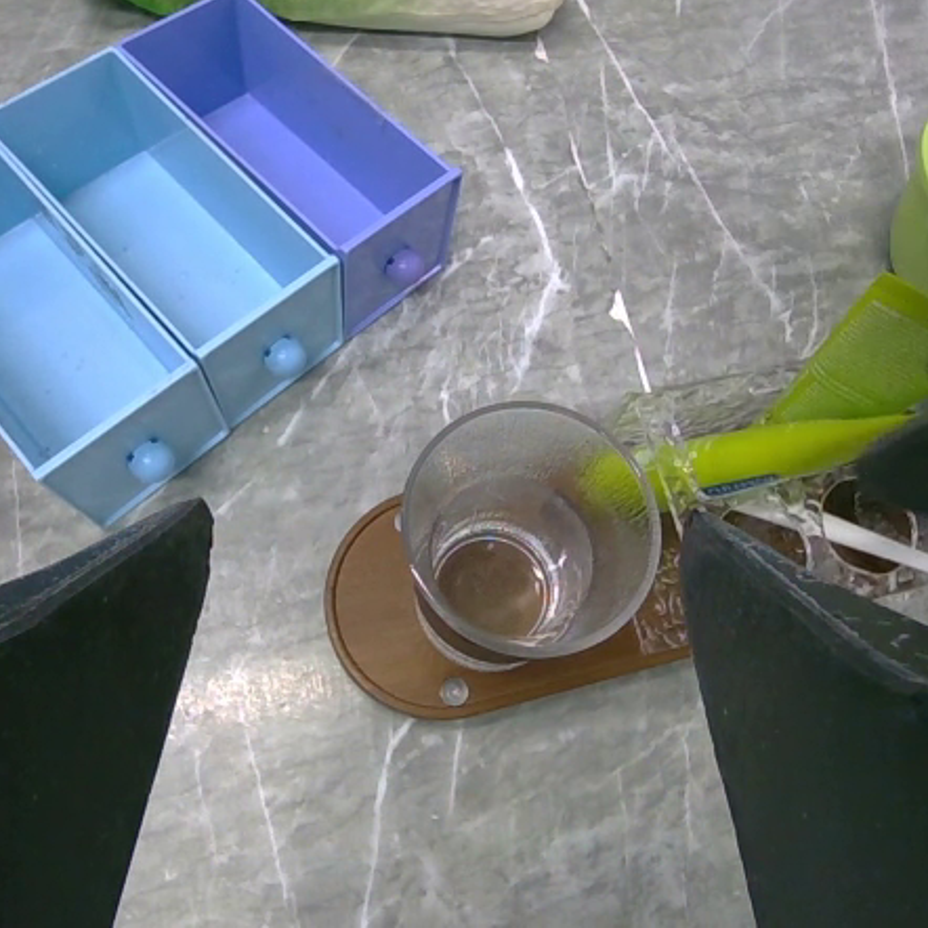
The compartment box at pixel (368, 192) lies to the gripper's left.
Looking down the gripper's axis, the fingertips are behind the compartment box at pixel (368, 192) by 12.2 in.
